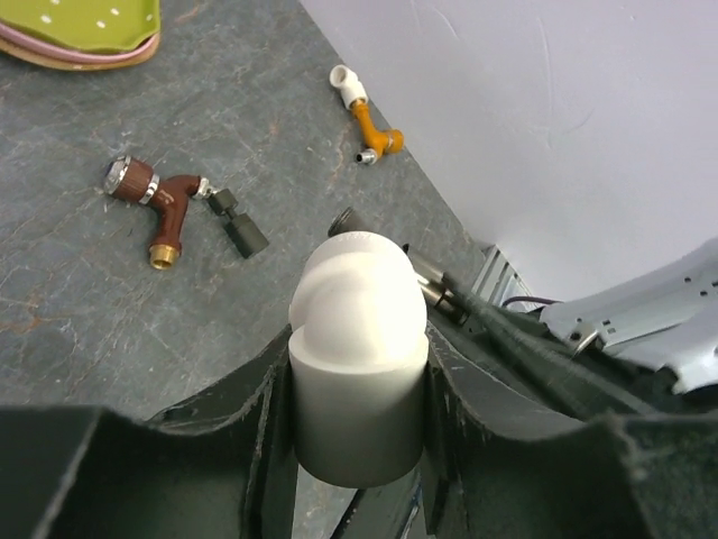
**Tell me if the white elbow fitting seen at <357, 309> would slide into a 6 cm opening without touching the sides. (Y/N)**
Y.

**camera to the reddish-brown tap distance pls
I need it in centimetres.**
37.1

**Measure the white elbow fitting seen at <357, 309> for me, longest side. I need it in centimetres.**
7.0

